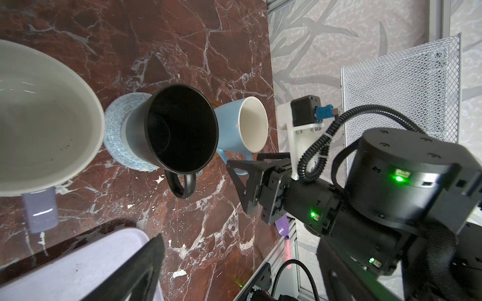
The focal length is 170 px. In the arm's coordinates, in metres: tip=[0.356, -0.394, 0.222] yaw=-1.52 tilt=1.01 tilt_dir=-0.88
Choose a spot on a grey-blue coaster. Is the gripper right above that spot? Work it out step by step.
Grey-blue coaster: pixel (115, 141)
Where the gripper would land: (117, 197)
Offset right in the image ≈ -0.008 m
Offset up in the image ≈ 0.068 m
Image right, in the arm's axes = (cos(yaw), sin(yaw)) = (cos(-1.52), sin(-1.52)) = (0.051, -0.999)
Image up, in the arm's axes = (-sin(yaw), cos(yaw)) = (0.999, 0.051)
Move = offset right × image right + offset up × image up = -0.008 × (0.051, -0.999) + 0.068 × (0.999, 0.051) = (0.068, 0.011) m
Target = tip + move = (0.356, -0.394) + (0.068, 0.011) = (0.424, -0.383) m
Length of the move = √(0.068² + 0.011²) = 0.069 m
Lined up (within 0.02 m)? 0.069 ≥ 0.02, so no
